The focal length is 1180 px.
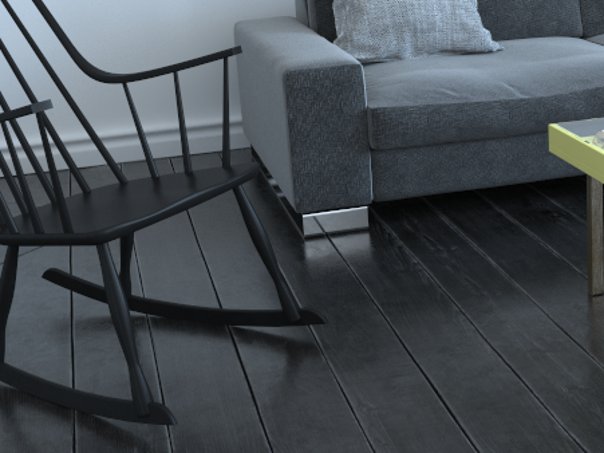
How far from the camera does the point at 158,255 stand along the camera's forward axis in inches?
129

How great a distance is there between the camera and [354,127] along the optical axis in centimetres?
322

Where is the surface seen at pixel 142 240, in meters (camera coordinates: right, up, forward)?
(-0.45, -0.04, 3.42)

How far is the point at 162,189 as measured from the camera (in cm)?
252

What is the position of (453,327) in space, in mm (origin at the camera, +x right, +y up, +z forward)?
(338, -225, 2621)

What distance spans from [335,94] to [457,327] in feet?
2.79

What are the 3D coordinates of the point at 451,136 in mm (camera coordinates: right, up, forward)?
(418, 252, 3257)

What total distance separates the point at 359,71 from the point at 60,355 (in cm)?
110

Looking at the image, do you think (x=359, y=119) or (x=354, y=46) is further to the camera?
(x=354, y=46)

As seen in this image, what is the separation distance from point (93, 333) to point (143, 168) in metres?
1.49

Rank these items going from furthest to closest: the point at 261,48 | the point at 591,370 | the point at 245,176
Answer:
the point at 261,48, the point at 245,176, the point at 591,370

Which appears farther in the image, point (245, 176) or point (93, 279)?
point (93, 279)

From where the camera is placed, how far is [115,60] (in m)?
4.20

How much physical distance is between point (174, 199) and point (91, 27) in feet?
6.46

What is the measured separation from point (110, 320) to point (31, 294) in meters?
0.33

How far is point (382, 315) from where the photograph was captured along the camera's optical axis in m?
2.73

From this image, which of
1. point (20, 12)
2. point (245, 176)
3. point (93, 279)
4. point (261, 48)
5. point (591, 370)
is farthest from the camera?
point (20, 12)

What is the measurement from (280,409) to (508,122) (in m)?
1.30

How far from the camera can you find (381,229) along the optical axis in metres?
3.33

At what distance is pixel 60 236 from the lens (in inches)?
88.9

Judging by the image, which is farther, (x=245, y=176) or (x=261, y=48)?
(x=261, y=48)

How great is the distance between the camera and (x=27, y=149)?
266 cm

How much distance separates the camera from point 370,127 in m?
3.22
